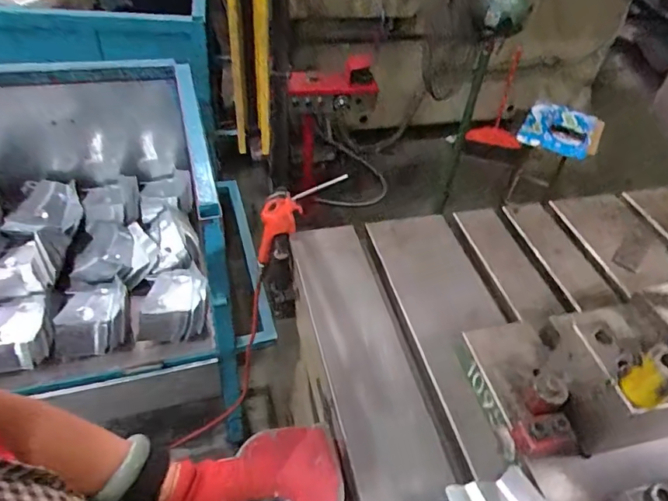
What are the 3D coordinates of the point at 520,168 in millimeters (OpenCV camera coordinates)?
(867, -380, 2253)

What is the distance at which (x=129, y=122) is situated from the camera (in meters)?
1.125

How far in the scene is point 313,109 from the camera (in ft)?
5.265

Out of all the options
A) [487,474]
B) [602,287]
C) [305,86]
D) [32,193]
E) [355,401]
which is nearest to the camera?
[487,474]

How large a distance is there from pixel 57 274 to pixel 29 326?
0.123 meters

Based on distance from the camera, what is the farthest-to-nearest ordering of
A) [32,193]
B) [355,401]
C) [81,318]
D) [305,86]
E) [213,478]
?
[305,86]
[32,193]
[81,318]
[355,401]
[213,478]

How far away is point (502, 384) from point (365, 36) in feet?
4.979

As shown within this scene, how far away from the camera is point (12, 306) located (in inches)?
38.66

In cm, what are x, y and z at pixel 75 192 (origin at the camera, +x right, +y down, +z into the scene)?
(-64.6, -14.6, 120.7)

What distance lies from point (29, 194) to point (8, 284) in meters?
0.234

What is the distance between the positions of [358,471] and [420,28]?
63.51 inches

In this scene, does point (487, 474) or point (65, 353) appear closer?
point (487, 474)

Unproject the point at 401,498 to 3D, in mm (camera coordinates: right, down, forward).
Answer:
(75, 278, 539)

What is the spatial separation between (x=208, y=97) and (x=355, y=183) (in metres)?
1.008

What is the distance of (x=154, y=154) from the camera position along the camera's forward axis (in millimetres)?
1249

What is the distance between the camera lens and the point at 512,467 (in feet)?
1.783

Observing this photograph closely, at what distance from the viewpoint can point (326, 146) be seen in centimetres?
216.3

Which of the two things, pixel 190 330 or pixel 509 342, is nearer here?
pixel 509 342

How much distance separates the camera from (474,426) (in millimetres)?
595

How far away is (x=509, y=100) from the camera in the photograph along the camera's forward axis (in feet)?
7.575

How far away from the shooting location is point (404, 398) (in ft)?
2.048

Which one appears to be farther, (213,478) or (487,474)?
(487,474)

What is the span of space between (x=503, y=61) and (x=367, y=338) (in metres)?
1.866
